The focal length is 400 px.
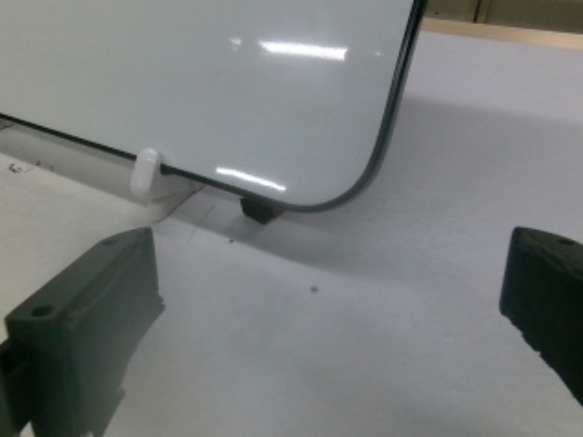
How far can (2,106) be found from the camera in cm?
22.9

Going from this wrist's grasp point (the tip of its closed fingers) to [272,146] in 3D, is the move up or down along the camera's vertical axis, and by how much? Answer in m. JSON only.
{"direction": "up", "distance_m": 0.036}

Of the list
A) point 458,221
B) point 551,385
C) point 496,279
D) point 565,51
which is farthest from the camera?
point 565,51

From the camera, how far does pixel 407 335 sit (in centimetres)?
14.5

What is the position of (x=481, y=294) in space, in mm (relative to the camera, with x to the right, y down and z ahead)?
(75, 30, 155)

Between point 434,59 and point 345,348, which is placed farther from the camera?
point 434,59

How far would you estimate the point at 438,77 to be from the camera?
283 millimetres

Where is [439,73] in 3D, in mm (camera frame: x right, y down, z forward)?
(108, -106, 287)

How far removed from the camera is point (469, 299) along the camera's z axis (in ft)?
0.505

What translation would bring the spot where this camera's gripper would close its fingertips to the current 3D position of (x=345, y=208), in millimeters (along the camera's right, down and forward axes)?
(17, -11, 82)

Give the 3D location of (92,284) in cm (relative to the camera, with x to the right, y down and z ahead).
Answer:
(-3.5, 1.2, 6.9)

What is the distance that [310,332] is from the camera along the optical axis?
14.8cm

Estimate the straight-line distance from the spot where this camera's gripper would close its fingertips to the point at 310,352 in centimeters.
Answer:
5.1

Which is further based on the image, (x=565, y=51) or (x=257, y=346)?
(x=565, y=51)

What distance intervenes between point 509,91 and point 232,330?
0.787 feet

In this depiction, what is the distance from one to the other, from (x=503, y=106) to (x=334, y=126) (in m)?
0.159

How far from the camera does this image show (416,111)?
0.252m

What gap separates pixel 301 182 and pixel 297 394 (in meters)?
0.077

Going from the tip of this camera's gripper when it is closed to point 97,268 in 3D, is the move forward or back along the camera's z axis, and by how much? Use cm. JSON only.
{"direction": "back", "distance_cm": 3.9}

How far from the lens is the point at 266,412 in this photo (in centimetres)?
12.8

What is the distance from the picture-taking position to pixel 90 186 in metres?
0.217

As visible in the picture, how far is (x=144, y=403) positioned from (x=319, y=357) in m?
0.061

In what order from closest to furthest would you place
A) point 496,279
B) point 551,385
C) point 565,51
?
point 551,385 < point 496,279 < point 565,51

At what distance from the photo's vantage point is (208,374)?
0.453ft

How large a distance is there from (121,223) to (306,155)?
0.102 metres
